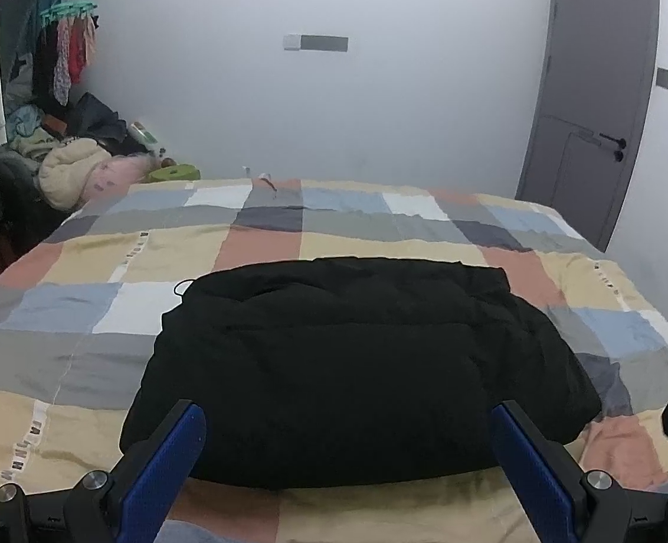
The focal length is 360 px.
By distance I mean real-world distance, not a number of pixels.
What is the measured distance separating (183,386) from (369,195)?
3.118 ft

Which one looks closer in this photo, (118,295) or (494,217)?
(118,295)

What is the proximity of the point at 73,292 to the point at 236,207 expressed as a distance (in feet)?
1.70

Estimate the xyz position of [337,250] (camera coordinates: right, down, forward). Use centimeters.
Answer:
(0.9, -4.8, 83.7)

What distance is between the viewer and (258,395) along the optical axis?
1.034 feet

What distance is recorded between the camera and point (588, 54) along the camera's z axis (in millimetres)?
1348

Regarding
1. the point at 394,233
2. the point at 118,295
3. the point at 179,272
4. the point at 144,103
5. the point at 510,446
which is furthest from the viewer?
the point at 144,103

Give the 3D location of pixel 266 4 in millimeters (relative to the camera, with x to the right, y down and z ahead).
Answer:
(-375, -1459, 1569)

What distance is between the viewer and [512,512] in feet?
1.07

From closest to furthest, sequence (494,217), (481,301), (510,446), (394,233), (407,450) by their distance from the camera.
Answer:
(510,446) < (407,450) < (481,301) < (394,233) < (494,217)

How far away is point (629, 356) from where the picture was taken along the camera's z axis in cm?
56.6

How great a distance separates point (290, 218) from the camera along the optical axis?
3.185ft

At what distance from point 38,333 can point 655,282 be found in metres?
1.99

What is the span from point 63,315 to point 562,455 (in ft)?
2.52

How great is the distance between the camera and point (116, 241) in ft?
2.63

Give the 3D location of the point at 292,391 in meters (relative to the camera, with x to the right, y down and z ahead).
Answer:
(-0.039, 0.109, 0.321)

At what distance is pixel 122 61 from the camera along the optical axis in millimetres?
1605

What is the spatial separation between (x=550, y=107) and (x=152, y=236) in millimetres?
2207

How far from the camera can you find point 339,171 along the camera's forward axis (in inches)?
83.46

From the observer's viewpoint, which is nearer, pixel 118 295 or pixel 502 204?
pixel 118 295

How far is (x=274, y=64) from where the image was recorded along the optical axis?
1.76 m

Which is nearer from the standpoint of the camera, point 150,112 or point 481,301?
point 481,301

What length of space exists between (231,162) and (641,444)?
219.3 centimetres
